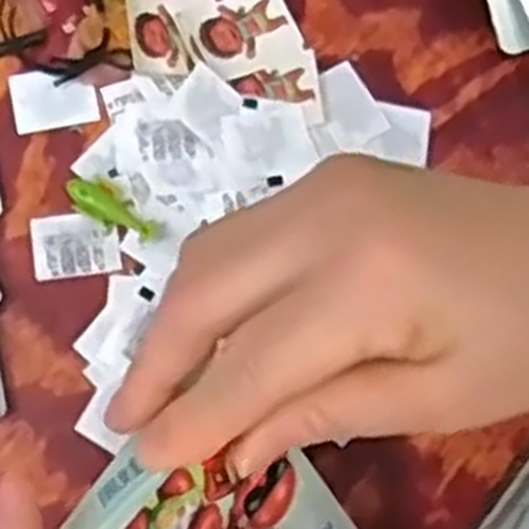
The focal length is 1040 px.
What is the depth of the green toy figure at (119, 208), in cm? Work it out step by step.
Edges: (67, 182), (161, 232)
Actual size ≈ 4.0 cm
Size in the image = sqrt((161 - 67)^2 + (232 - 182)^2) = 106 px
Distance from the camera = focal length * actual size / size in the image = 1040 * 4.0 / 106 = 39.2 cm
